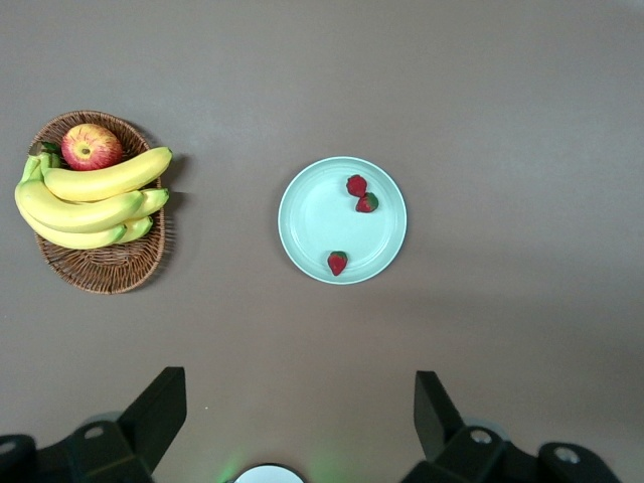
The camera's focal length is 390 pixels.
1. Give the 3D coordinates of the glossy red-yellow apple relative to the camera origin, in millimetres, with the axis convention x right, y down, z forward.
(-328, -139, 541)
